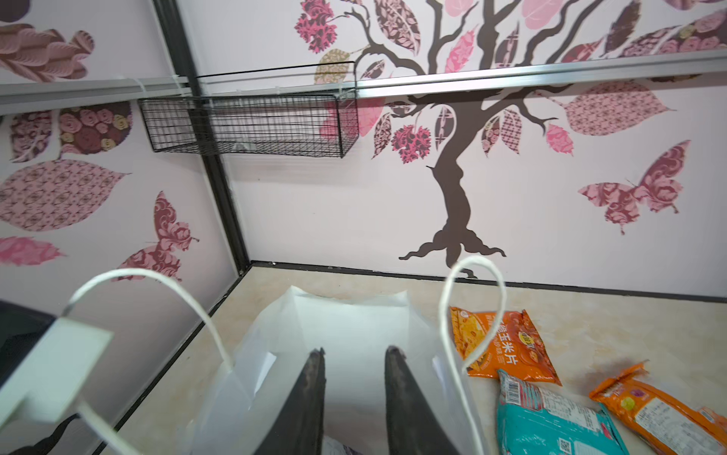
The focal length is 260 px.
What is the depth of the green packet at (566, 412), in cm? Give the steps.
Physical size: about 14.8 cm
Endpoints: (496, 412), (607, 412)
Size in the image = 607 - 496 = 111 px
Distance from the camera = focal length * physical size / size in the image = 260 * 14.8 / 111 = 34.7 cm
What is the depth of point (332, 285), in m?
0.636
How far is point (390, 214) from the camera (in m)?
0.635
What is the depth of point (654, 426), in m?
0.316
